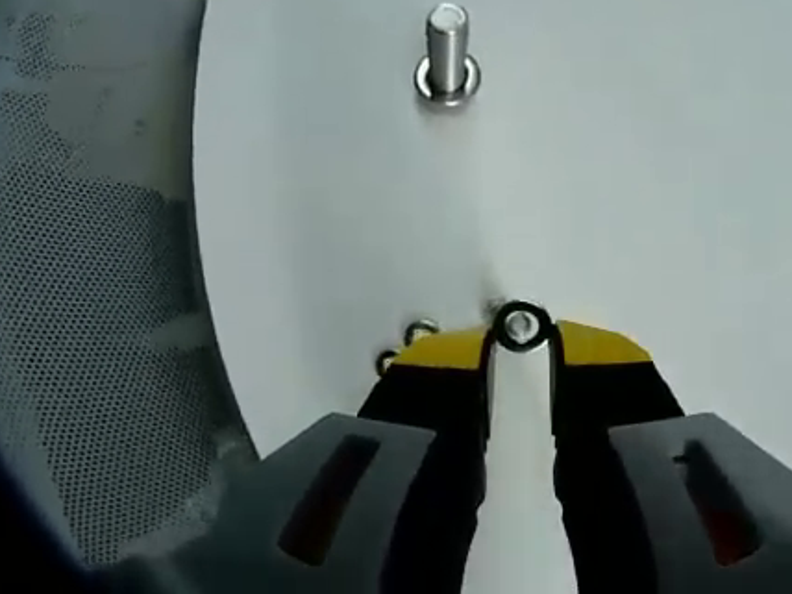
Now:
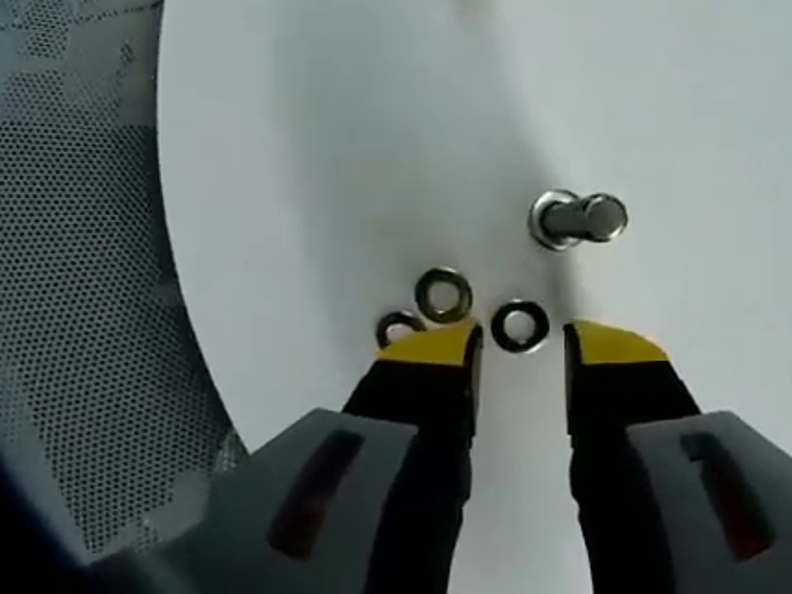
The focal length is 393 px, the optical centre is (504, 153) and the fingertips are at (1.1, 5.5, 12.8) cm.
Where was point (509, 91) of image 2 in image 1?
[472, 210]
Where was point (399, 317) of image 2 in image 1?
[392, 353]
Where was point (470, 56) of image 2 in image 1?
[445, 180]
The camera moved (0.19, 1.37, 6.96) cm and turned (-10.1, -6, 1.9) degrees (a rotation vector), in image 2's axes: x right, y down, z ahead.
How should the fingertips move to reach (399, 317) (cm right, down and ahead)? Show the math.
Same point in image 1: (392, 353)
Lens distortion: too large to triangulate
Depth by eye: about 12.4 cm
Right of the camera: about -3.6 cm
Down from the camera: about 5.7 cm
Offset = (right, down, depth) - fingertips = (-3.6, 5.7, 12.4) - (1.1, 5.5, 12.8) = (-4.7, 0.2, -0.4) cm
Would closing now pinch that exact spot? maybe
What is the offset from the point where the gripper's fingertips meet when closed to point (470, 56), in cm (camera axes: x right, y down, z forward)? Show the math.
Same point in image 1: (445, 180)
Lens distortion: small
With the camera's turn undone = (445, 180) rotated by (10.1, 6, -1.9) degrees = (486, 112)
Disparity in y = 112 - 56 = 56 px
Pixels from centre = 112 - 153 = -41 px
Depth = (focal length * move down - pixels from centre * move ahead) / disparity = (393 * 1.37 - (-41) * 6.96) / 56 = (538.41 - (-285.36)) / 56 = 823.77 / 56 = 14.7 cm
Right of the camera = (x - centre x) * depth / focal length = (470 - 504) * 14.7 / 393 = -1.3 cm
Down from the camera = (y - centre y) * depth / focal length = (56 - 153) * 14.7 / 393 = -3.6 cm
Offset = (right, down, depth) - fingertips = (-1.3, -3.6, 14.7) - (1.1, 5.5, 12.8) = (-2.4, -9.1, 1.9) cm
Would closing now pinch that exact spot? no
